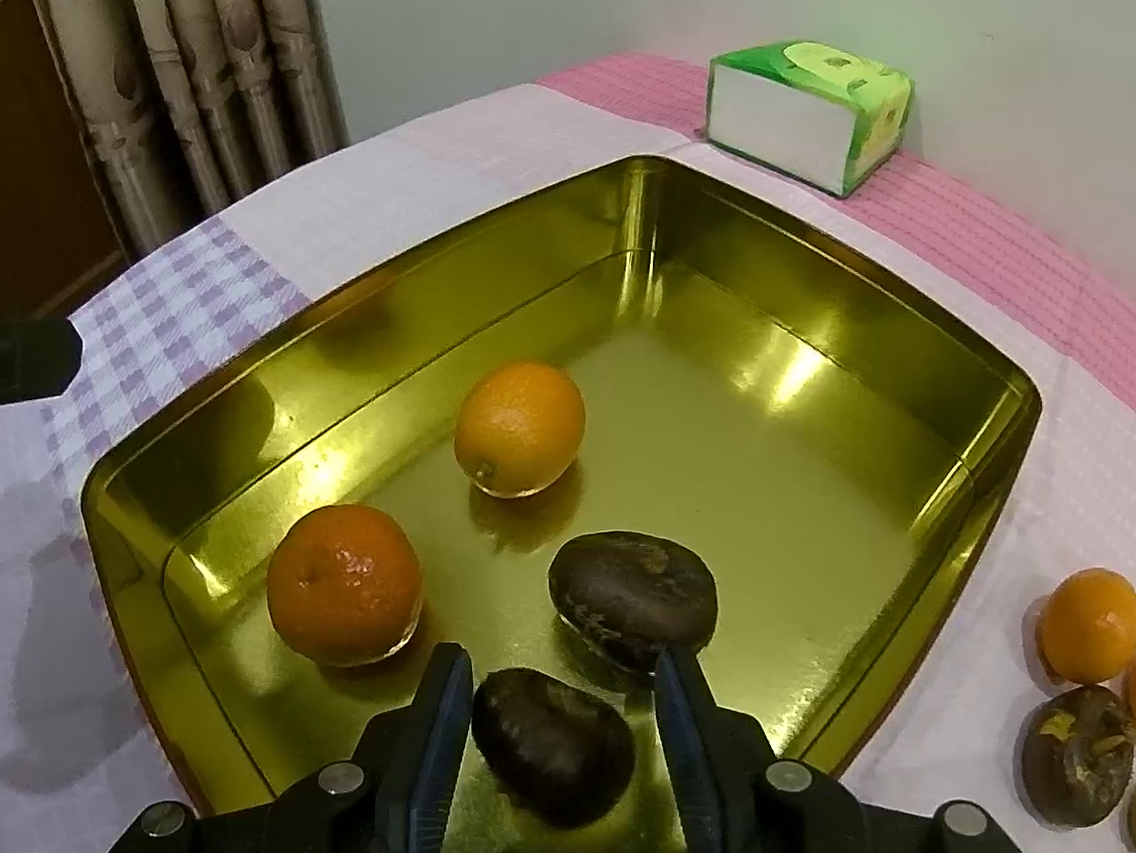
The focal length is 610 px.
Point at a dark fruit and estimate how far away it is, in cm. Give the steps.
Location: (634, 595)
Edges: (548, 581), (717, 620)
Size in the image = sqrt((717 - 548)^2 + (620 - 581)^2) = 173 px
Physical size: about 3.9 cm
Distance from the camera = focal length * physical size / size in the image = 610 * 3.9 / 173 = 13.8 cm
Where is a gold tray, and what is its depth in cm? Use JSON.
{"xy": [789, 411], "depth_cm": 20.0}
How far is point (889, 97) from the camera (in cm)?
26.4
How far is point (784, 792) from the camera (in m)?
0.071
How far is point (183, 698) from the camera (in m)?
0.119
